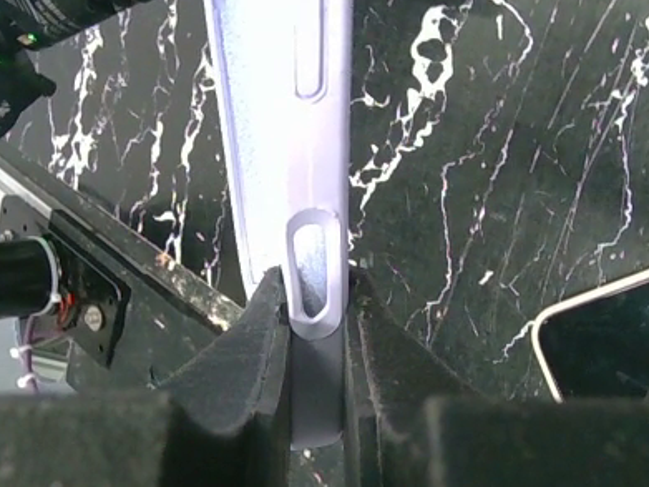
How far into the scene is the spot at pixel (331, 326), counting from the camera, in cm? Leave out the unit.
11.4
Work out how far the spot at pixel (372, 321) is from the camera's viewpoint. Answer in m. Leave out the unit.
0.109
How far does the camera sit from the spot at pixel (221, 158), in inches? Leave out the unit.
16.1
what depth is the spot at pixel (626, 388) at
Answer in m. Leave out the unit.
0.257
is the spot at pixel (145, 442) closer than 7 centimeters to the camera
Yes
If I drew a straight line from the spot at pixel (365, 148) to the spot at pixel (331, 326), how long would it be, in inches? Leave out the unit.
9.3
